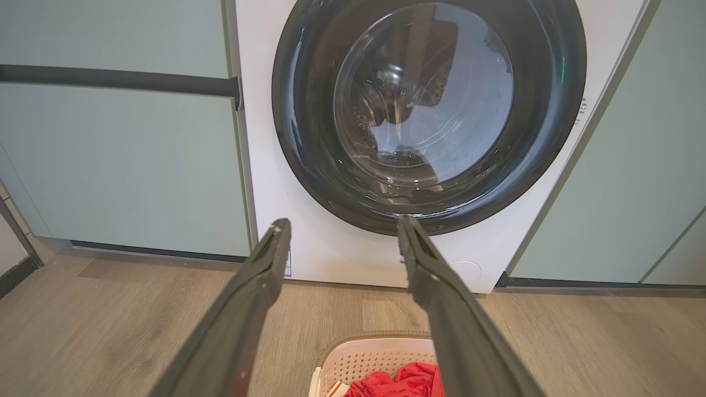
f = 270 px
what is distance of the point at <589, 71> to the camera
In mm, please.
430 mm
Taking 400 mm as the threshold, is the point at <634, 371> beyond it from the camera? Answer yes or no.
yes
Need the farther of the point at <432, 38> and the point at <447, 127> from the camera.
the point at <447, 127>
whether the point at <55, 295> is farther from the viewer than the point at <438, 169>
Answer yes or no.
yes
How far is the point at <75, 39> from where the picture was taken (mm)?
406 mm
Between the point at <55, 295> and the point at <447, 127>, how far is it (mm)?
979 mm
